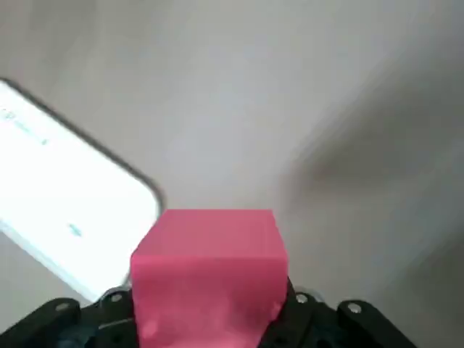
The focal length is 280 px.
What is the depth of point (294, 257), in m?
0.31
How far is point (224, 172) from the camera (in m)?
0.31
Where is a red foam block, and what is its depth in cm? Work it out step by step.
Pixel: (208, 268)
Edge pixels: (131, 278), (286, 278)
Size in the image = 286 - 131 = 155 px
True size ~ 6.3 cm
Distance = focal length * true size / size in the image = 280 * 6.3 / 155 = 11.4 cm
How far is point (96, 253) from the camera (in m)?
0.40
